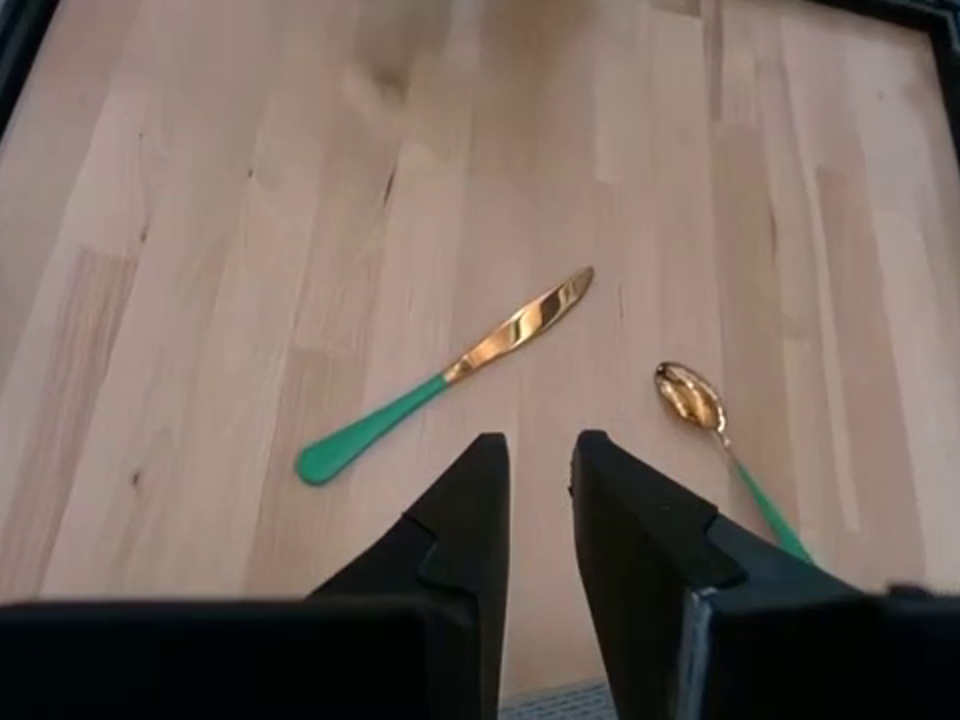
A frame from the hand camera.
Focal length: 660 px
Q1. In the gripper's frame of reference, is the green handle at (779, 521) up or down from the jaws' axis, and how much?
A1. down 0.184 m

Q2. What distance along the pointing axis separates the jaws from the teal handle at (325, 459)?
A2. 0.225 m

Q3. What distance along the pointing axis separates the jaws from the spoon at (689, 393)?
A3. 0.293 m

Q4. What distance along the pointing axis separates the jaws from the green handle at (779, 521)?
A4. 0.252 m

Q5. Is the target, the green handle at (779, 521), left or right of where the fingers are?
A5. right

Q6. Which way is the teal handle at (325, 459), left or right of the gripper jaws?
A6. left

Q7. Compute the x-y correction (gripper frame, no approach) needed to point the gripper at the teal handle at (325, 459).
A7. left 0.096 m and down 0.124 m

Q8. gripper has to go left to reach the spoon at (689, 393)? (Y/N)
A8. N

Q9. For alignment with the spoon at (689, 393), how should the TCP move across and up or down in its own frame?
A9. right 0.125 m and down 0.114 m

